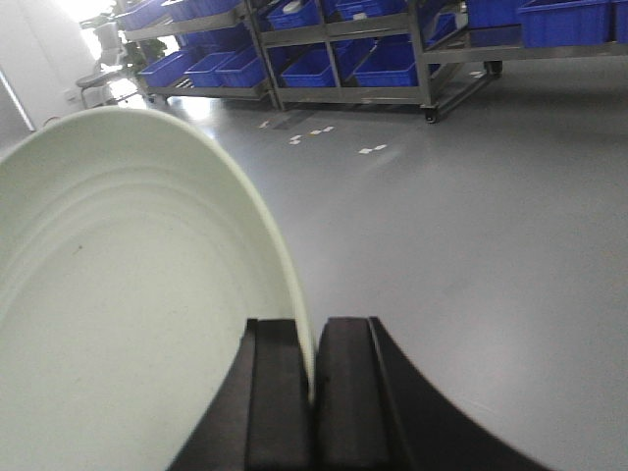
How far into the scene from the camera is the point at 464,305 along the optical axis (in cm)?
146.3

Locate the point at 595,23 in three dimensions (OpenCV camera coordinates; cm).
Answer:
(109.6, -76.3, 189.2)

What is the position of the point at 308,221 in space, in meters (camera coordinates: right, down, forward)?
(-0.014, 0.006, 2.185)

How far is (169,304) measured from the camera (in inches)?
8.76

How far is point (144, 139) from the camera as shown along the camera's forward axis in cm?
18.6

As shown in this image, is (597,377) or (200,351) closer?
(200,351)

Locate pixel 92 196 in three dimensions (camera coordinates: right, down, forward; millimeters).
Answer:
(-104, -11, 233)

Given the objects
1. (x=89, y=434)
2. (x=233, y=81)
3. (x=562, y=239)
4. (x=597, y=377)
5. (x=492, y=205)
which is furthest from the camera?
(x=233, y=81)

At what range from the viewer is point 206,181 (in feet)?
0.549

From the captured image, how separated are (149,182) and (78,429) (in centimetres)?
10.5

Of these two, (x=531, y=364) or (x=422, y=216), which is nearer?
(x=531, y=364)

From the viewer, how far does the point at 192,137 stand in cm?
16.1

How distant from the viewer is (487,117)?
2.592m

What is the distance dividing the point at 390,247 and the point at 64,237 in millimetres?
1663

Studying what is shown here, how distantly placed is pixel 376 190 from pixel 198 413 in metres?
2.093

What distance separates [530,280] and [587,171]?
0.683 m

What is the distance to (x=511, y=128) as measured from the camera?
2406mm

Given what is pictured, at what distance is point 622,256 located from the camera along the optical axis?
1.449m

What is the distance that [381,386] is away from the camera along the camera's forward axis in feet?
0.303

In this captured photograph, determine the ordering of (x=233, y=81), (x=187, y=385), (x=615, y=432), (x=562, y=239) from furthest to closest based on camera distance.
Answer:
(x=233, y=81) → (x=562, y=239) → (x=615, y=432) → (x=187, y=385)

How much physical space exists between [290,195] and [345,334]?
7.751 feet

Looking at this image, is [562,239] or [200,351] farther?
[562,239]

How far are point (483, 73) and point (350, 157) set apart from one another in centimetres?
117.0
